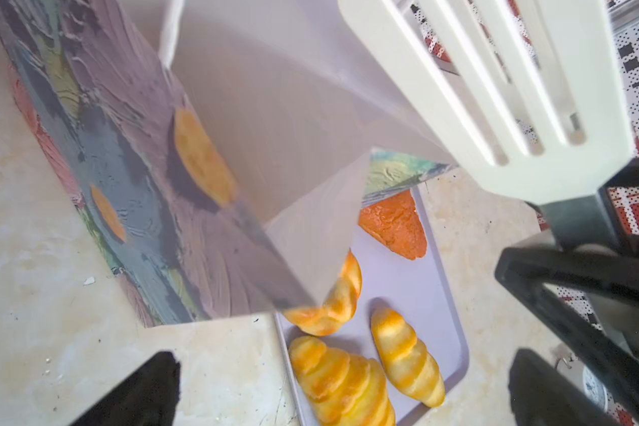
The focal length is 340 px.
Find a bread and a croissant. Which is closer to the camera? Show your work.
Bread: pixel (324, 320), depth ≈ 35.9 cm
Croissant: pixel (409, 362), depth ≈ 39.5 cm
Compare the depths: 35.9 < 39.5
Closer: bread
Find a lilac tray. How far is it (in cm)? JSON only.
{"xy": [405, 284], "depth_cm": 46.8}
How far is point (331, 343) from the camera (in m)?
0.383
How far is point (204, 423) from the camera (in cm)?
29.5
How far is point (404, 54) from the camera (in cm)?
9.0
